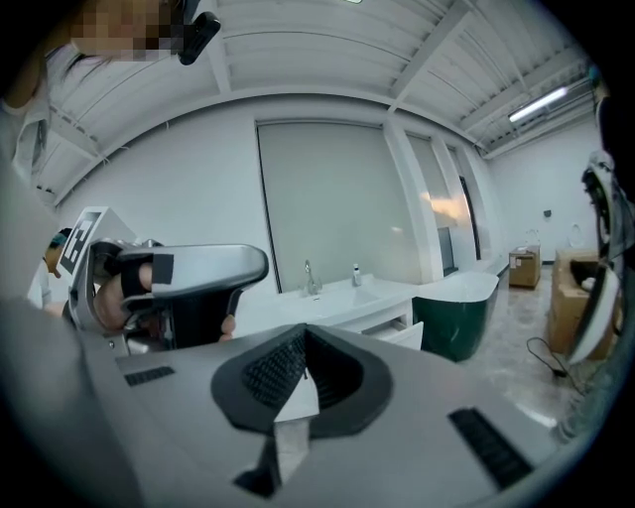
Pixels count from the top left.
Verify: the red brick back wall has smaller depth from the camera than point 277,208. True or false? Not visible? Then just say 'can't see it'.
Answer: can't see it
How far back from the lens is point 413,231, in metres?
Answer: 1.47 metres or so.
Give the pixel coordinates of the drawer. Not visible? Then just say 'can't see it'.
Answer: 404,336
